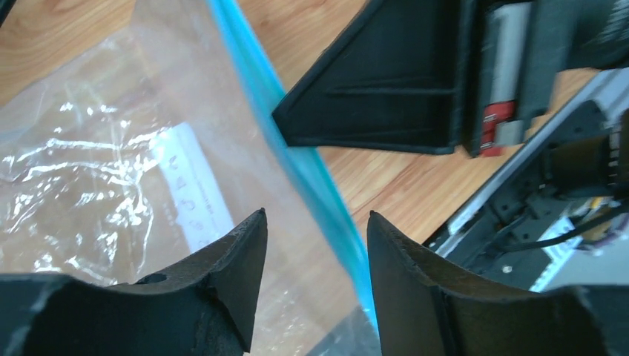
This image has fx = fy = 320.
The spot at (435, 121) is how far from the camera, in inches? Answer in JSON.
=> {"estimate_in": 5.1}
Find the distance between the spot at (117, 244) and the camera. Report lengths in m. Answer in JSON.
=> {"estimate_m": 0.255}
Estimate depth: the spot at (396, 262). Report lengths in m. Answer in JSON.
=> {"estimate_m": 0.092}
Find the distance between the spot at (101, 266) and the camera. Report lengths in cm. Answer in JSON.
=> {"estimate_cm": 25.1}
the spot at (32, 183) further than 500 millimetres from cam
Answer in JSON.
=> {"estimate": false}
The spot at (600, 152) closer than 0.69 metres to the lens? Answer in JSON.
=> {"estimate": true}
